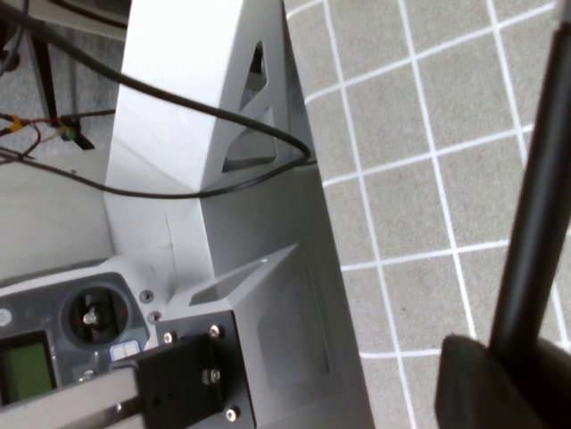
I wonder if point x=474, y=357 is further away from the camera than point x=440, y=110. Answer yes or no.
no
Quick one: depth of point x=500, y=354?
9.9 cm
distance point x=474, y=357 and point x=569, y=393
1.8 cm
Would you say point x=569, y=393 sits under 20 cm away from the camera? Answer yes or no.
yes
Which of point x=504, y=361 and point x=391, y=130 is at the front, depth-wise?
point x=504, y=361
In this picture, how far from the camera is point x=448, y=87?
29.9 cm
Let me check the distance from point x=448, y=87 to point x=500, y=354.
22.9 cm
